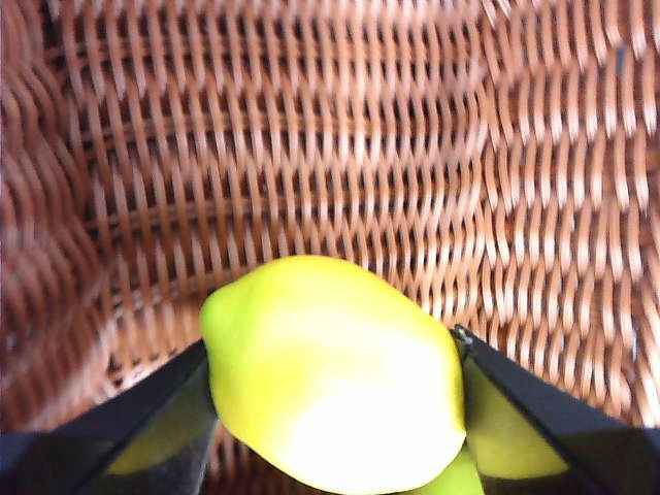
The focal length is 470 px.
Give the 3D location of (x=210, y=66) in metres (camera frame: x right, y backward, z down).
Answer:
(-0.037, -0.136, -0.053)

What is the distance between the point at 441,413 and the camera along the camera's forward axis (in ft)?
0.355

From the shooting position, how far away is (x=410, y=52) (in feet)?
0.508

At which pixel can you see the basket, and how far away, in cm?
(341, 155), 15.2 cm

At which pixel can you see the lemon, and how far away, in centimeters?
(335, 376), 10.3 centimeters

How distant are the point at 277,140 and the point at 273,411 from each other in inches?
3.17

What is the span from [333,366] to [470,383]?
0.120 ft

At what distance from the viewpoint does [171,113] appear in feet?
0.440

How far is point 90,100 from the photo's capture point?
0.126m

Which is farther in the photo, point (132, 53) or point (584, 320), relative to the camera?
point (584, 320)

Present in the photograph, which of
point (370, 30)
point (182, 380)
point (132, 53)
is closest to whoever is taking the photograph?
point (182, 380)

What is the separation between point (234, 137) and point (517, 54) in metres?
0.096

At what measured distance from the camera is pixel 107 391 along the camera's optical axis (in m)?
0.141

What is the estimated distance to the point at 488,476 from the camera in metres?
0.113

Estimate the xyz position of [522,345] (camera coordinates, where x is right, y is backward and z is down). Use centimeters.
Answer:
(6.9, -17.6, 3.6)

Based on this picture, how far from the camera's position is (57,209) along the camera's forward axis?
11.8 cm

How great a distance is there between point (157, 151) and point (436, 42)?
96mm

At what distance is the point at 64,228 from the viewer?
0.395ft

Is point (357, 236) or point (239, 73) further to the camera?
point (357, 236)
